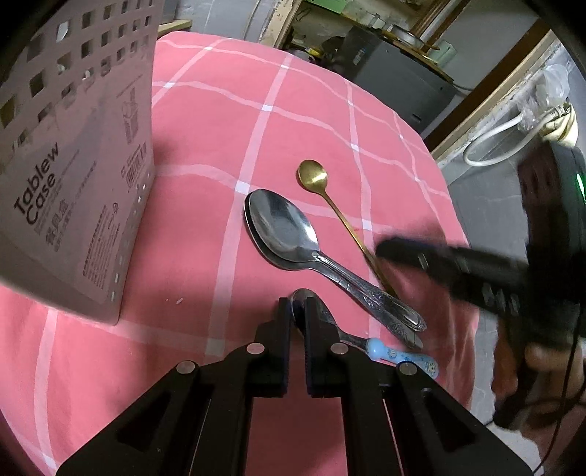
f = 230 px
Estimate how far from the lens the surface at <117, 168> is.
A) 62 mm
B) 38 mm
A)
Say the depth of the surface at <210, 300>.
A) 110 mm
B) 57 mm
A)
Find the depth of the surface at <180, 103>.
A) 293 mm
B) 208 mm
C) 104 mm
D) 147 mm
D)
depth of the surface at <342, 168>
A) 99 mm
B) 197 mm
B)
